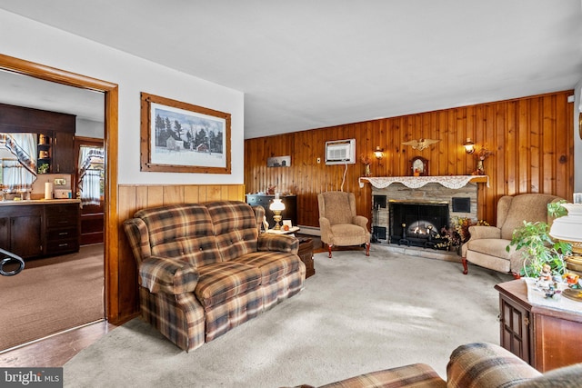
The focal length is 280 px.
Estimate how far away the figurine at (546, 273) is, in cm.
192.5
